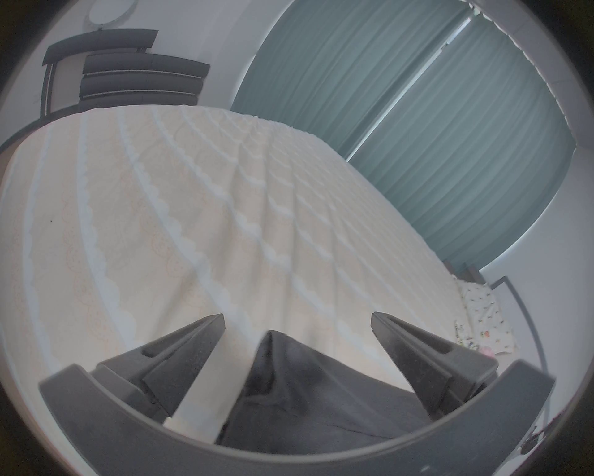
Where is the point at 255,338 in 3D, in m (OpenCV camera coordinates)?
(-0.034, 0.084, 0.119)

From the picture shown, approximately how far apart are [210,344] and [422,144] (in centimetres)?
165.1

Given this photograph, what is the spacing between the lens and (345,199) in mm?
458

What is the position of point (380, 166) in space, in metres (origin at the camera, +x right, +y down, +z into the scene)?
(0.738, -0.629, 1.237)

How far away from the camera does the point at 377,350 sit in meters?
0.176

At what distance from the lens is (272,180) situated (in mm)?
288

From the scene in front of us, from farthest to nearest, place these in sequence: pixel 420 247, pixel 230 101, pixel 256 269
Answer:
pixel 230 101 > pixel 420 247 > pixel 256 269

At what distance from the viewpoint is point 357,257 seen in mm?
291

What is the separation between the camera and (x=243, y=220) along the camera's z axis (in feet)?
0.625

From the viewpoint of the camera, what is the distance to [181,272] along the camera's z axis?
11.7 cm

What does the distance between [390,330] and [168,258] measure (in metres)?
0.169

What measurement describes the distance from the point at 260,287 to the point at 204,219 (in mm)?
95

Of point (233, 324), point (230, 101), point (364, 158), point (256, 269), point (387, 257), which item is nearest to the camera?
point (233, 324)

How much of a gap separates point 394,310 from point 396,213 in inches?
33.57

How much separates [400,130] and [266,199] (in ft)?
4.802

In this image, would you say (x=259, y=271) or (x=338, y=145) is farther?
(x=338, y=145)

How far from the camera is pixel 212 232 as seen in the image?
0.512 ft

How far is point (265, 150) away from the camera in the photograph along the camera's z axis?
1.189 ft

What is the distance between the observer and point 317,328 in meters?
0.155

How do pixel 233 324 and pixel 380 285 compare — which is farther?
pixel 380 285

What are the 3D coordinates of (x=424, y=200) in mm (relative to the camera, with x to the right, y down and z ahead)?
(1143, -335, 1181)

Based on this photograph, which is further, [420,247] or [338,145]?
[338,145]

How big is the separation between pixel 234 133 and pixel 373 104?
1347 millimetres
